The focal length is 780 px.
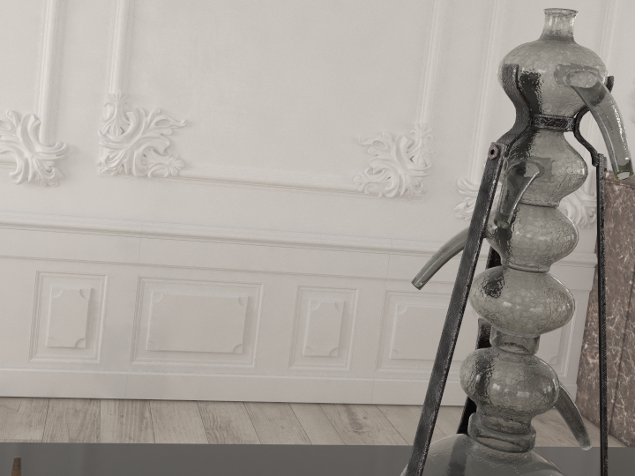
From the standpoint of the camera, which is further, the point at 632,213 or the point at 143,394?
the point at 632,213

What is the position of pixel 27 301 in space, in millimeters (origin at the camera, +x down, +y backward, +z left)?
(276, -3334, 1247)

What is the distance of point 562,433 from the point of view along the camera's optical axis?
3.84 m

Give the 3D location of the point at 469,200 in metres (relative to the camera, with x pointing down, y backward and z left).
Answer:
(-0.18, -3.76, -0.72)

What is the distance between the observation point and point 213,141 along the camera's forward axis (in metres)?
3.42

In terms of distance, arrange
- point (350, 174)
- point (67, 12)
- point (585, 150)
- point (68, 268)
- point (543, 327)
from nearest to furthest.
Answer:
point (543, 327) < point (67, 12) < point (68, 268) < point (350, 174) < point (585, 150)

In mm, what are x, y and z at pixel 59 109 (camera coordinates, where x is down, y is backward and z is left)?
(-541, -3216, 1092)

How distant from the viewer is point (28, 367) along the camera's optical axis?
3.39 m

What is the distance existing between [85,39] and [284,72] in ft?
2.87

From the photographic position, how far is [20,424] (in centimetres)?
316

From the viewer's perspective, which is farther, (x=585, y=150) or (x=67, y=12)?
(x=585, y=150)

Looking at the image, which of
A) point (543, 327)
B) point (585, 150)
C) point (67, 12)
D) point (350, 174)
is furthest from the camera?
point (585, 150)

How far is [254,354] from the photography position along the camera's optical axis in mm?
3662

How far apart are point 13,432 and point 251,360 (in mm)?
1080

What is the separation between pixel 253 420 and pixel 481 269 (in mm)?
1308

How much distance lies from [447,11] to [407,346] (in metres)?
1.61

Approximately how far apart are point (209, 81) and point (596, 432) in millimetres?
2476

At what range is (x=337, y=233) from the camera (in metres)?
3.66

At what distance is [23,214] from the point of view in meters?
3.24

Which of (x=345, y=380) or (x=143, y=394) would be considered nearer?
(x=143, y=394)

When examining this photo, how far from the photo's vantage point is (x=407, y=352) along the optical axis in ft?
12.7

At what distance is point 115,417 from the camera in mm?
3344

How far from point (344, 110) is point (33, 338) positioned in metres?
1.70
